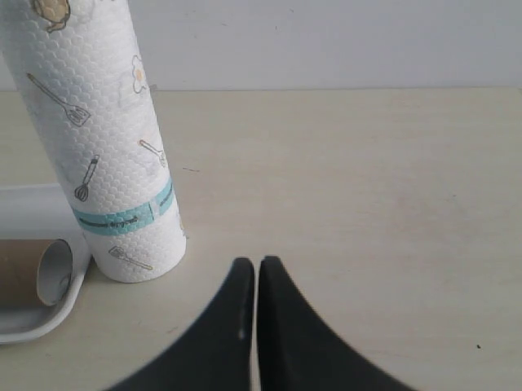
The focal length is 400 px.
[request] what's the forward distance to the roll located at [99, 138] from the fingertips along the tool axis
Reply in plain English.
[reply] The forward distance from the fingertips along the gripper's pointing direction to the roll located at [99, 138] is 0.155 metres.
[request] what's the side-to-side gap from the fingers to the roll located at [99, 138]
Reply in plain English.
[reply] Laterally, the roll located at [99, 138] lies away from the gripper tips by 0.102 metres left.
